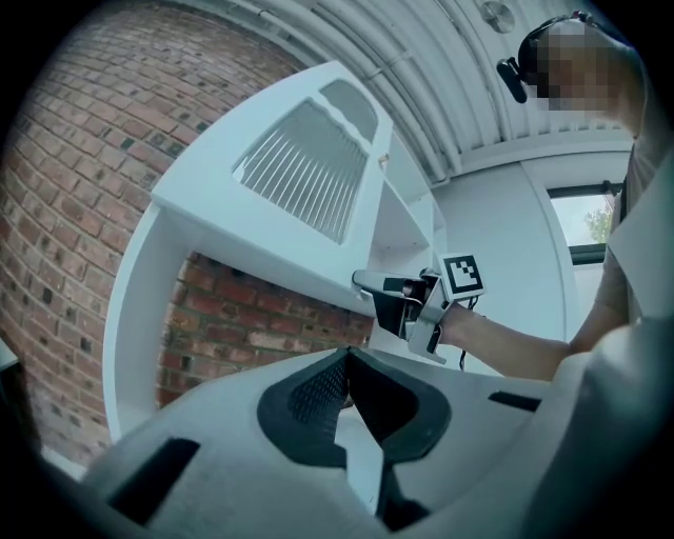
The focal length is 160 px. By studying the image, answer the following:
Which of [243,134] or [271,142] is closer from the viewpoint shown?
[243,134]

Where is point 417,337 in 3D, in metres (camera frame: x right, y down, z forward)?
(0.101, 0.093, 0.195)

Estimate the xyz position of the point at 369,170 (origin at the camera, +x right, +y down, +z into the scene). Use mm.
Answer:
(56, -210, 304)

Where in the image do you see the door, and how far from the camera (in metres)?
[306, 158], 0.215 metres

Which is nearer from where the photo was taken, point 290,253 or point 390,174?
point 290,253

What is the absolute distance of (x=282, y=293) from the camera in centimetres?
49.0

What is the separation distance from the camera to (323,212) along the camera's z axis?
0.229 meters

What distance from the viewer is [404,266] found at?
65.5cm

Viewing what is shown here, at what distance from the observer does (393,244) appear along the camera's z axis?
682mm

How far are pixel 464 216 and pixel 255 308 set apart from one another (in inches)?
60.72

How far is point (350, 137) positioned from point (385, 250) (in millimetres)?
527

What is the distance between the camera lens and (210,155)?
0.119m

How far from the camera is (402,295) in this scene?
0.218 m

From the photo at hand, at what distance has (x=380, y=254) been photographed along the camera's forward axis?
2.440 ft

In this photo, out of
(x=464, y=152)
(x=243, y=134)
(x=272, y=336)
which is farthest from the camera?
(x=464, y=152)

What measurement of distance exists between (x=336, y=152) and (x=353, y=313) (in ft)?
2.012

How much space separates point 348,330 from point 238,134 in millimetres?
706

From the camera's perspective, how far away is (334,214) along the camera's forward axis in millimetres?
241
